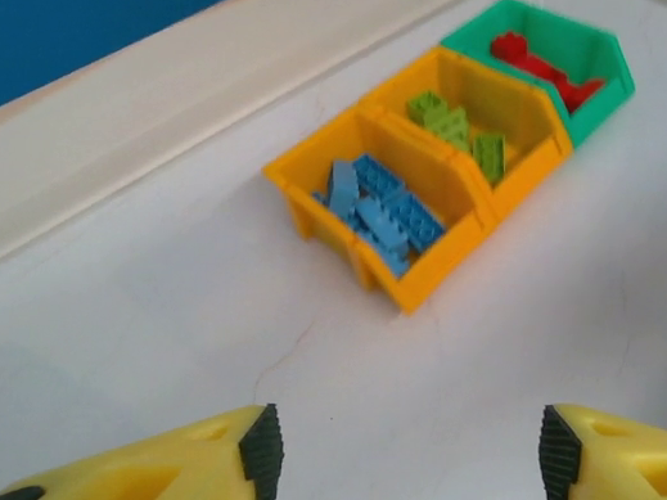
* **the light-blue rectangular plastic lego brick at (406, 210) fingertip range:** 39.1 cm
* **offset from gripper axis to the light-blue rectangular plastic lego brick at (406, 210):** 0.2 cm right, 10.8 cm down
